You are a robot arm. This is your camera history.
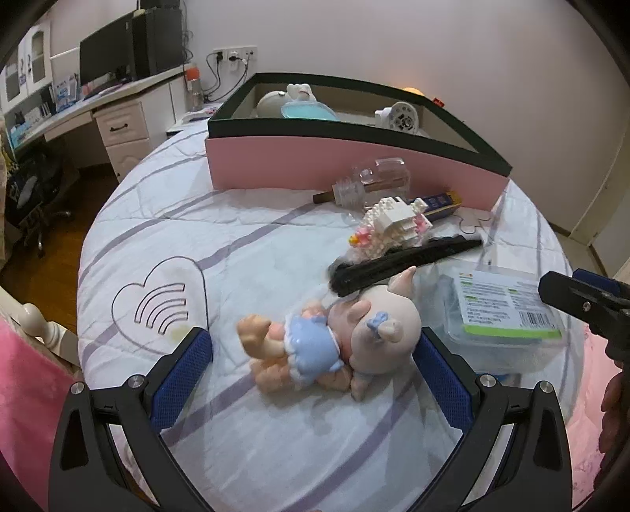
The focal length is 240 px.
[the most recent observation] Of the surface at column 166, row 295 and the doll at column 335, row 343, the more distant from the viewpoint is the surface at column 166, row 295.
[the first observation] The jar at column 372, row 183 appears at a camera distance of one hundred seventy millimetres.
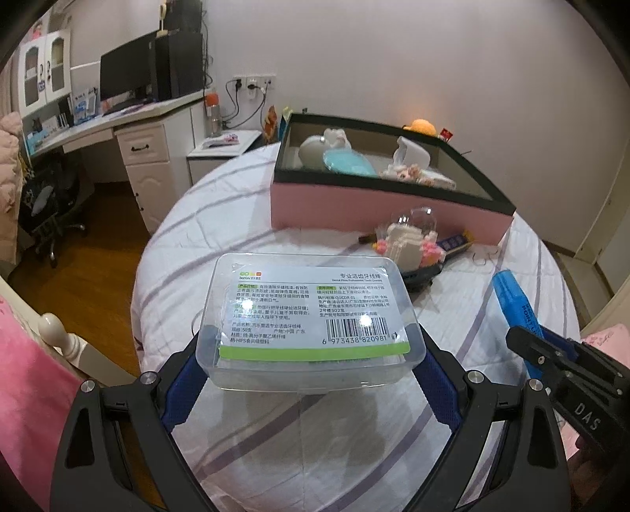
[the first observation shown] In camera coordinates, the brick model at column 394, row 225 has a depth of one hundred twenty millimetres.
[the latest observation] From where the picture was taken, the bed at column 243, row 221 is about two hundred twenty-five millimetres away.
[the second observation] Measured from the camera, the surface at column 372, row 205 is two hundred twelve millimetres away.
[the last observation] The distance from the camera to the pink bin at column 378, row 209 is two hundred fourteen millimetres.
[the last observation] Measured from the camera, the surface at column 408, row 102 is one thousand eighty-five millimetres away.
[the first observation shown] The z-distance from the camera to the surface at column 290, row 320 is ninety-eight millimetres.
